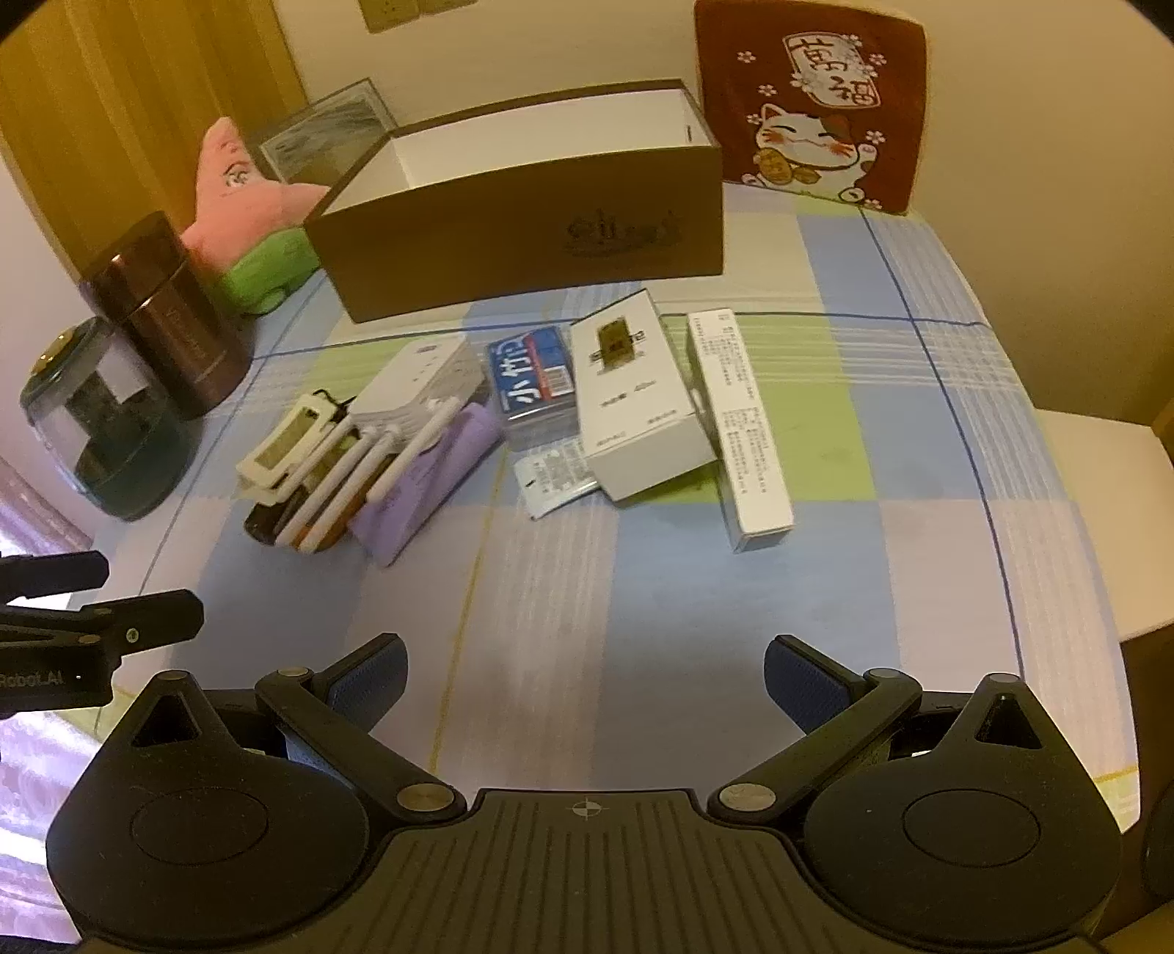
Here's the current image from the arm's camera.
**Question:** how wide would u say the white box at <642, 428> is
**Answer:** Around 57 millimeters, I'd say.

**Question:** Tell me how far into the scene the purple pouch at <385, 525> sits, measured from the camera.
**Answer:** It's 311 millimeters away.

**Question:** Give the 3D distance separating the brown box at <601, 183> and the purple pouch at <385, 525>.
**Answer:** Best guess: 280 millimeters.

